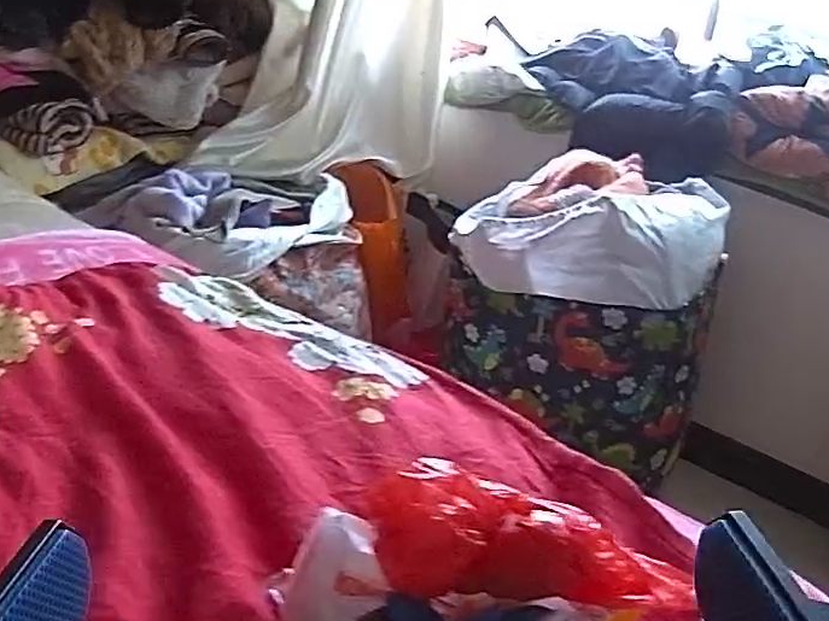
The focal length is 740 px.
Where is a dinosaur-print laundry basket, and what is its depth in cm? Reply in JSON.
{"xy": [601, 375], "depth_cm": 125.8}
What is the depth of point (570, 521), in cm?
27.3
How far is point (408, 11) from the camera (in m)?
1.753
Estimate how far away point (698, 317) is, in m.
1.288
